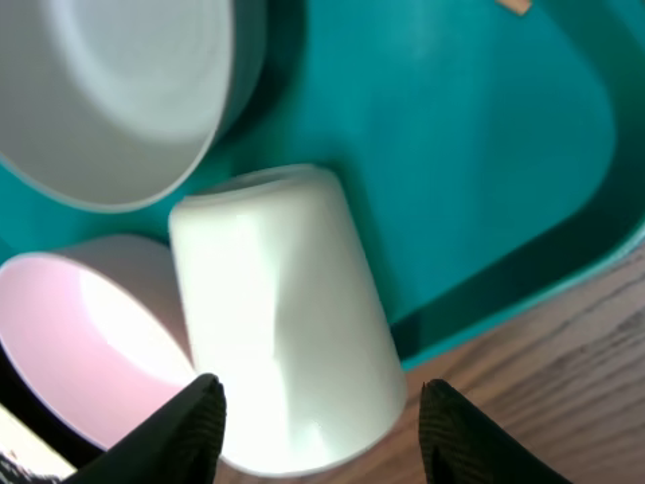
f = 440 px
estimated depth of the spot at pixel 139,387 ... 9.6 inches
camera-to-spot at pixel 24,221 distance ... 9.6 inches
d(the spot at pixel 500,288, the spot at pixel 305,246) ... 2.9 inches
the spot at pixel 309,202 observed depth ... 5.0 inches
distance camera to the spot at pixel 440,433 ... 3.2 inches
the spot at pixel 305,246 camera range ... 5.0 inches
depth reading for the spot at pixel 500,288 ... 6.0 inches
the spot at pixel 190,133 distance from viewpoint ... 6.4 inches
